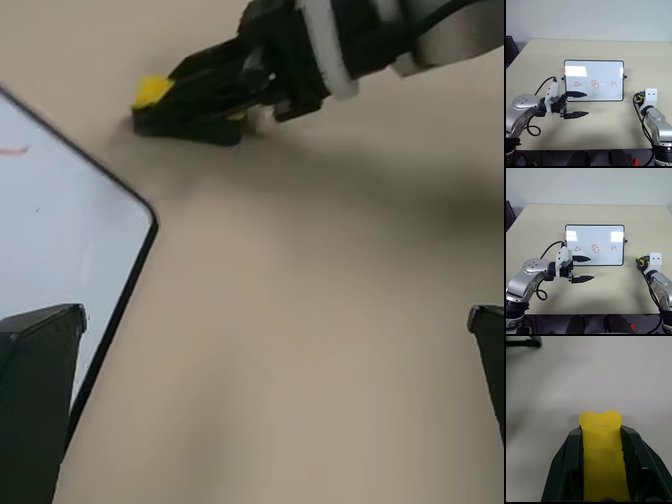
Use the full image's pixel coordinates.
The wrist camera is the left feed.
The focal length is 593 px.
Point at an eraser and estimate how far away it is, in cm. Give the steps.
Position in the image: (150, 91)
Edges: (133, 108), (164, 76)
Span in the image = sqrt((164 - 133)^2 + (108 - 76)^2) = 45 px
Real span: about 2.9 cm
Distance from the camera = focal length * real span / span in the image = 593 * 2.9 / 45 = 38.2 cm
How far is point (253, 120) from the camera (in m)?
0.39
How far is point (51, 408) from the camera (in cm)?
8.6
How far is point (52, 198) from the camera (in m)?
0.26
